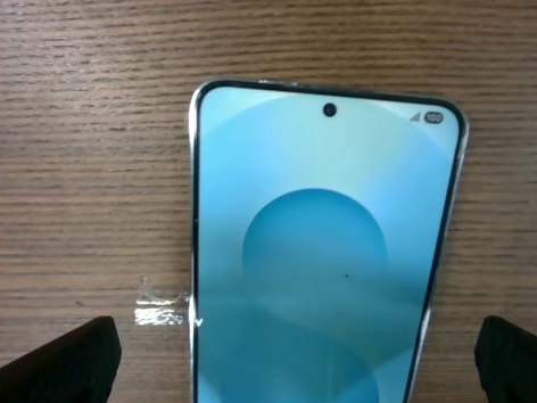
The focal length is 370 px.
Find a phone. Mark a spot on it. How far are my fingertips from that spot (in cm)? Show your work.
Where the fingertips would meet: at (297, 336), depth ≈ 9.5 cm
Phone: at (327, 164), depth ≈ 10.2 cm
Forward = object depth - fingertip depth = 10.2 - 9.5 = 0.7 cm
Right of the fingertips ≈ 0.8 cm
Down from the fingertips ≈ -4.5 cm
Distance = sqrt(forward^2 + right^2 + down^2) = sqrt(0.7^2 + 0.8^2 + (-4.5)^2) = 4.6 cm
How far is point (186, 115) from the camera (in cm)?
10.6
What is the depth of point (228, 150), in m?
0.101
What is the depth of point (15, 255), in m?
0.118
